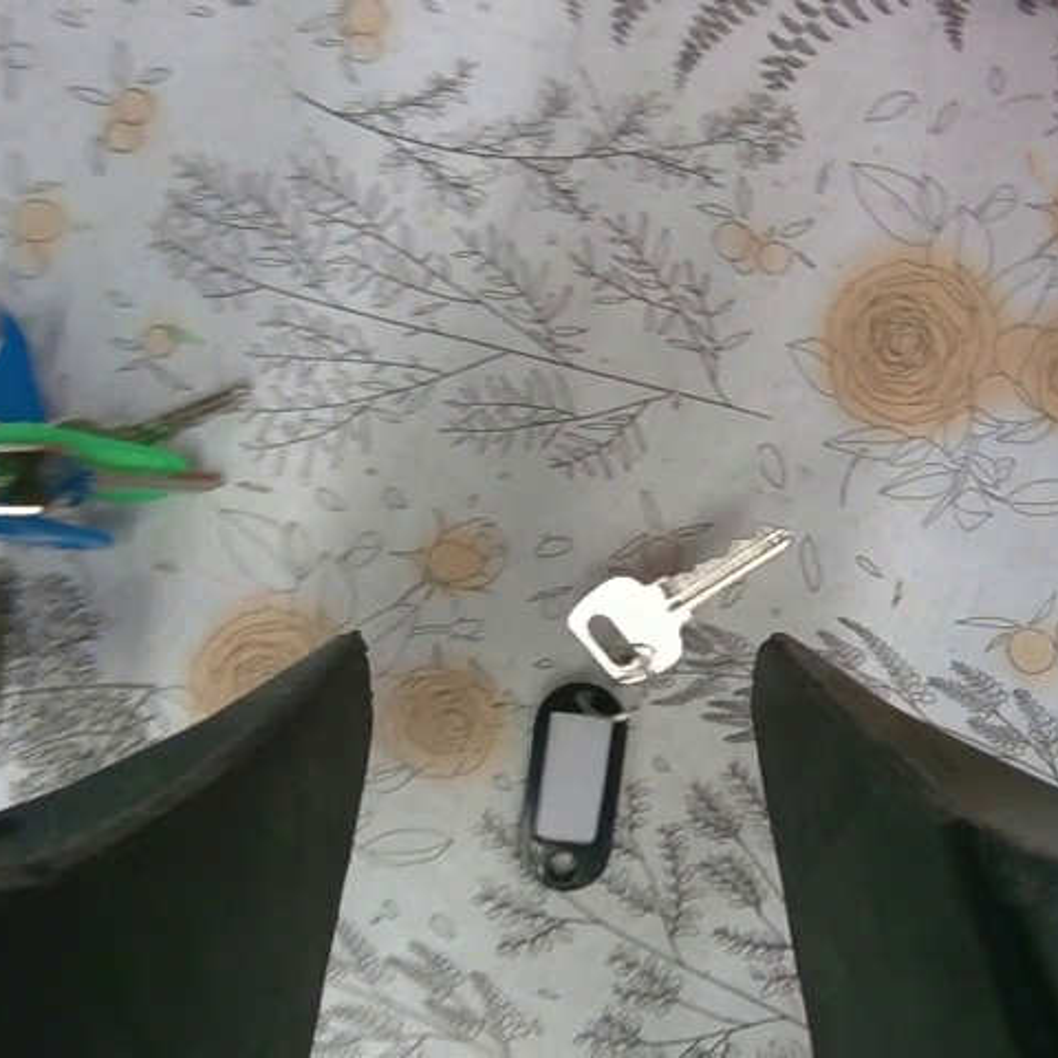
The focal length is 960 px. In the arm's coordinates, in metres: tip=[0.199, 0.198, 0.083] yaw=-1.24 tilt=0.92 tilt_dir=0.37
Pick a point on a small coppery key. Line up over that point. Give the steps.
Small coppery key: at (629, 616)
Where the gripper would land: (580, 633)
Gap right in the picture ≈ 0.012 m
Gap up in the picture ≈ 0.004 m
Picture right, in the arm's axes = (cos(yaw), sin(yaw)) = (cos(-1.24), sin(-1.24)) = (0.325, -0.946)
Picture up, in the arm's axes = (-sin(yaw), cos(yaw)) = (0.946, 0.325)
Move = gap right * picture right + gap up * picture up = 0.012 * (0.325, -0.946) + 0.004 * (0.946, 0.325) = (0.008, -0.010) m
Goal = tip + move = (0.199, 0.198) + (0.008, -0.010) = (0.207, 0.188) m
Length of the move = sqrt(0.008^2 + (-0.010)^2) = 0.013 m
Already lined up (within 0.02 m)? 0.013 < 0.02, so yes
